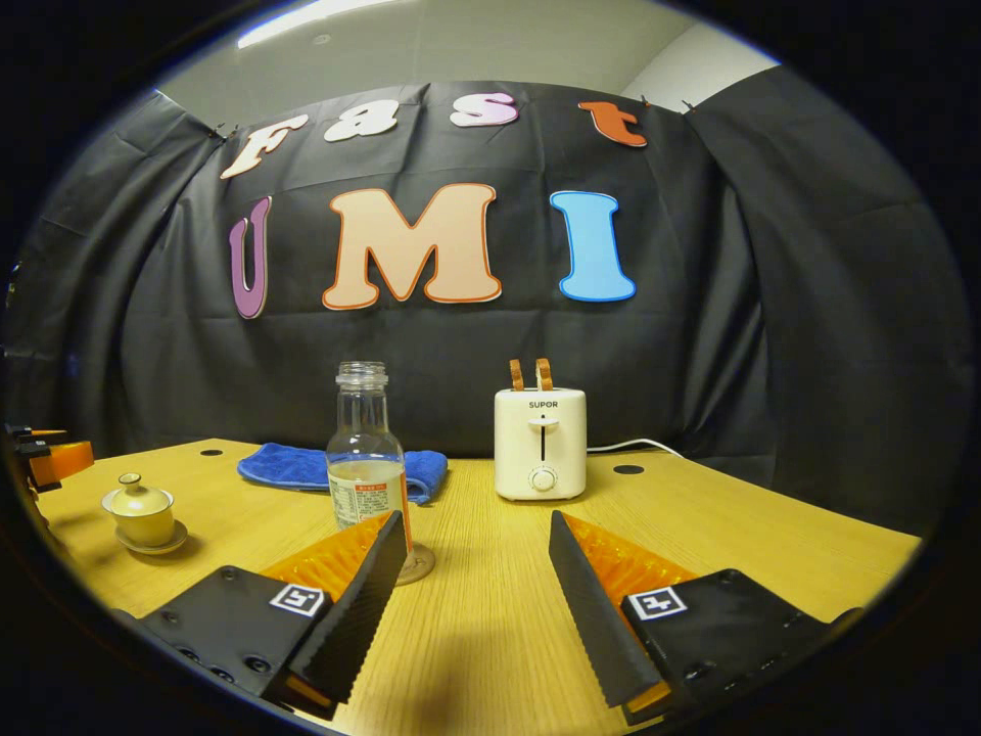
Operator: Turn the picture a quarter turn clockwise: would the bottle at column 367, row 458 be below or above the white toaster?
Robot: Above.
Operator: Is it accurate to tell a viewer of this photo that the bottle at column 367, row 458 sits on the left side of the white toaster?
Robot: Yes.
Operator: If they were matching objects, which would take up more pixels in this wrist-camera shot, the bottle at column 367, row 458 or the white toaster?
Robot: The bottle.
